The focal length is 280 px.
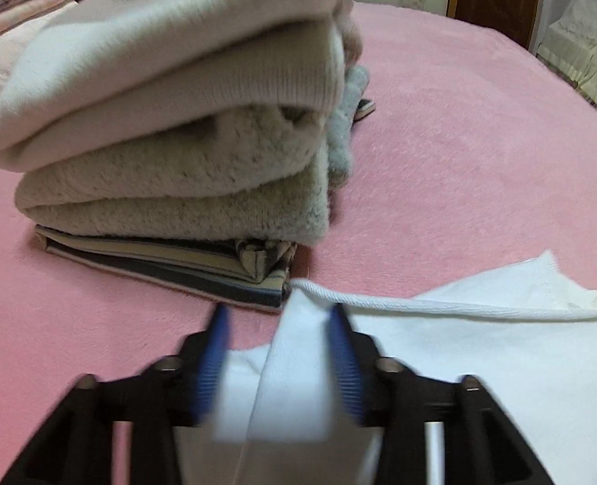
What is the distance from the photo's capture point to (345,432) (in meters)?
0.099

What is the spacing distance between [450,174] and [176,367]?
0.718ft

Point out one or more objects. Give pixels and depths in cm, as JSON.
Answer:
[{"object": "pink bed cover", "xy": [460, 158], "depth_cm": 20.7}, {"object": "white garment", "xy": [483, 342], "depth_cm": 11.3}]

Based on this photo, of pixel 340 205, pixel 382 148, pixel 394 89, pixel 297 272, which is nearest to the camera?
pixel 297 272

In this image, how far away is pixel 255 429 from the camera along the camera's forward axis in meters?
0.102

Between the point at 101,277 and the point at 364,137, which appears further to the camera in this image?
the point at 364,137

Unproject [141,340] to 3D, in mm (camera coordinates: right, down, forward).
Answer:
(-82, 52, 126)

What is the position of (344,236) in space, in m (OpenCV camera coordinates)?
(0.027, -0.003, 0.167)

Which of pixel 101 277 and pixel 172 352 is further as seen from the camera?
pixel 101 277

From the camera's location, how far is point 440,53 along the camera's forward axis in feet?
1.299

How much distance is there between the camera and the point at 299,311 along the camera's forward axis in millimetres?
131

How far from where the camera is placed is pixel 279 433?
10.1cm

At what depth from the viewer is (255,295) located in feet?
0.415

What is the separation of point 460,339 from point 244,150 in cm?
12.8

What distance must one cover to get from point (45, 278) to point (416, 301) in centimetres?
24.4

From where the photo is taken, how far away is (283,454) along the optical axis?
0.315ft

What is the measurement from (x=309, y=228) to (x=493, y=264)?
13.0 centimetres

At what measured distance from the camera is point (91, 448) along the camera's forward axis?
0.039 metres
